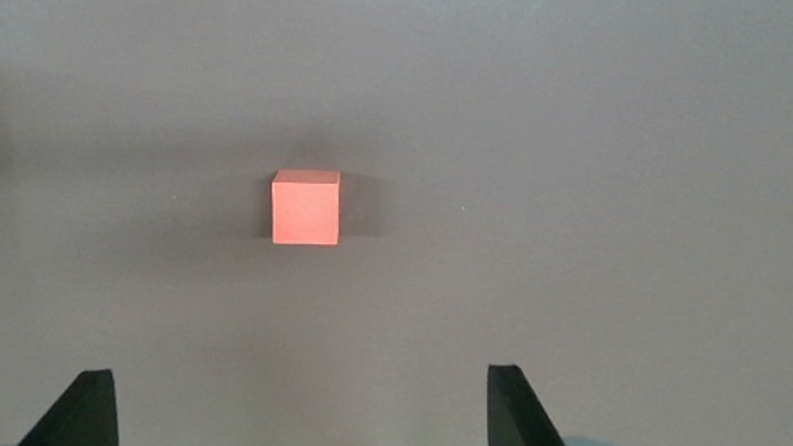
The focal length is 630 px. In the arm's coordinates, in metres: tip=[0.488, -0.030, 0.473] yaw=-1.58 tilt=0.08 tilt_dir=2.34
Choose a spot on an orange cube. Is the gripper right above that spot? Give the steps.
Orange cube: at (305, 196)
Spot straight below the gripper: (354, 127)
Error right in the picture ≈ -0.045 m
Error up in the picture ≈ -0.055 m
Picture right, in the arm's axes = (cos(yaw), sin(yaw)) = (cos(-1.58), sin(-1.58)) = (-0.009, -1.000)
Picture up, in the arm's axes = (-sin(yaw), cos(yaw)) = (1.000, -0.009)
Move = error right · picture right + error up · picture up = -0.045 · (-0.009, -1.000) + (-0.055) · (1.000, -0.009) = (-0.055, 0.045) m
Goal = tip + move = (0.488, -0.030) + (-0.055, 0.045) = (0.433, 0.015) m
Length of the move = √((-0.055)² + 0.045²) = 0.071 m
Lined up (within 0.02 m)? 0.071 ≥ 0.02, so no
